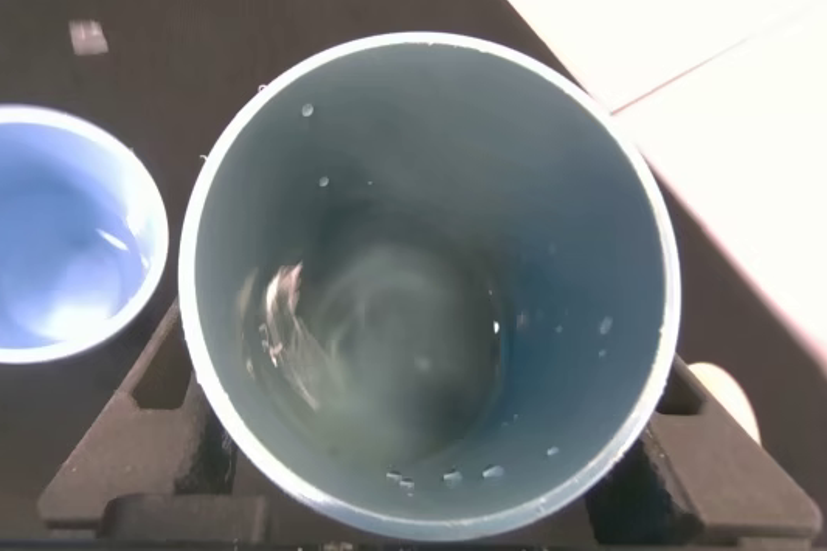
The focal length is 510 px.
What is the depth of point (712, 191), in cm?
46.0
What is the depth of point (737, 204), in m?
0.457
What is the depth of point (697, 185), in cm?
46.2
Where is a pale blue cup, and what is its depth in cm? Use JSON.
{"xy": [17, 224], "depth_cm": 20.5}
